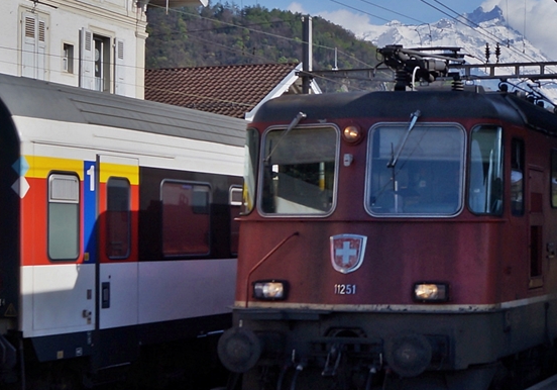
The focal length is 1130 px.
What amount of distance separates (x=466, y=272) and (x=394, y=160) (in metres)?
1.21

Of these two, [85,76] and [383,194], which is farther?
[85,76]

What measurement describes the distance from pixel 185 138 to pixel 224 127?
131cm

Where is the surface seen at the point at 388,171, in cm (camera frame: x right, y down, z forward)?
(100, -21, 1013)

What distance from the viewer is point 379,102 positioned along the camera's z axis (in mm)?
10274

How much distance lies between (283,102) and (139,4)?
56.6 ft

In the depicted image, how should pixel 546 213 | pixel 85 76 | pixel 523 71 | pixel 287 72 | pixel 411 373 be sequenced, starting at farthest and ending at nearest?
pixel 523 71, pixel 287 72, pixel 85 76, pixel 546 213, pixel 411 373

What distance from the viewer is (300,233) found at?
10.3m

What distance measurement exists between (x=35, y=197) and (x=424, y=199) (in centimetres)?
379

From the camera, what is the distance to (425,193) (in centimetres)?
1001

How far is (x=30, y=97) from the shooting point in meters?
11.3

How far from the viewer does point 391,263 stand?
988 cm

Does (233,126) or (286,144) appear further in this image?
(233,126)

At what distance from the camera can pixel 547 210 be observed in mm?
11340

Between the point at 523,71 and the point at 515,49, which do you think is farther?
the point at 523,71

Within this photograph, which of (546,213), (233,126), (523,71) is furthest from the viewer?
(523,71)

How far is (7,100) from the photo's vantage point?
10903 mm

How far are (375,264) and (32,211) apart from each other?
3433 mm

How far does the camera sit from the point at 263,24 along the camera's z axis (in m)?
76.9

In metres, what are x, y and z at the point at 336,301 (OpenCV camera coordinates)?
(0.51, 0.94, 9.94)

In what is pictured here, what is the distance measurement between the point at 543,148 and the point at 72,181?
478cm

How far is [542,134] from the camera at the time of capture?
439 inches

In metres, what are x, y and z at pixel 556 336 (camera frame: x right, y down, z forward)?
(2.98, 1.52, 11.94)
